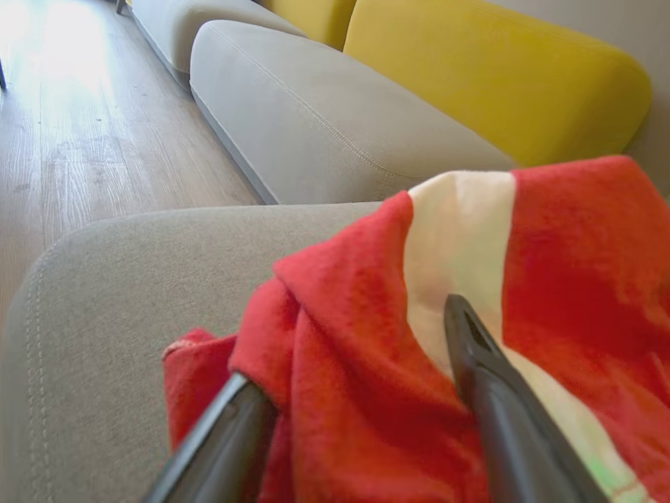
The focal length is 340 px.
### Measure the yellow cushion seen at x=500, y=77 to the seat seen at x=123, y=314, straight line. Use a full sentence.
The estimated distance from the seat seen at x=123, y=314 to the yellow cushion seen at x=500, y=77 is 971 mm.

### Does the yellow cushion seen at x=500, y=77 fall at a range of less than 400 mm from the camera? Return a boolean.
False

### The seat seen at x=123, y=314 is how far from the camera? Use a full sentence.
The z-distance from the camera to the seat seen at x=123, y=314 is 210 mm.

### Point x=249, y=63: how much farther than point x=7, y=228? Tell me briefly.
The extra depth of point x=249, y=63 over point x=7, y=228 is 159 mm.

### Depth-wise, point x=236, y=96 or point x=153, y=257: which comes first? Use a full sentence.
Between point x=153, y=257 and point x=236, y=96, the nearer to the camera turns out to be point x=153, y=257.

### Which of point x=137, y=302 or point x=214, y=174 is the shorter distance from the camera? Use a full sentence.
Of point x=137, y=302 and point x=214, y=174, the shallower in depth is point x=137, y=302.

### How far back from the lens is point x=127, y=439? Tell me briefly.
The range from the camera to point x=127, y=439 is 159 mm.

